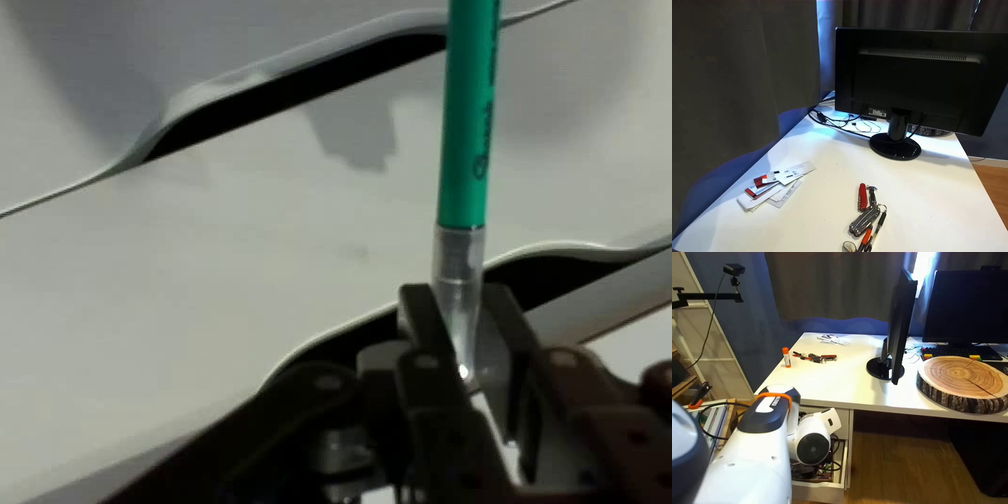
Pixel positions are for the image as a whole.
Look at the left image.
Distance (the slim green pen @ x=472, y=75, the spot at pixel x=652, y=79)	0.155m
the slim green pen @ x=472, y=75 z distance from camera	0.148m
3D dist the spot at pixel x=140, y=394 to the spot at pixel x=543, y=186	0.157m
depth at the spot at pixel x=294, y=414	0.110m
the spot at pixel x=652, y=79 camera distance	0.269m
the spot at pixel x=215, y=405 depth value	0.223m
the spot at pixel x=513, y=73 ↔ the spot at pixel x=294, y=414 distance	0.199m
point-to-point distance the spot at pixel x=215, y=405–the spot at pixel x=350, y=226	0.076m
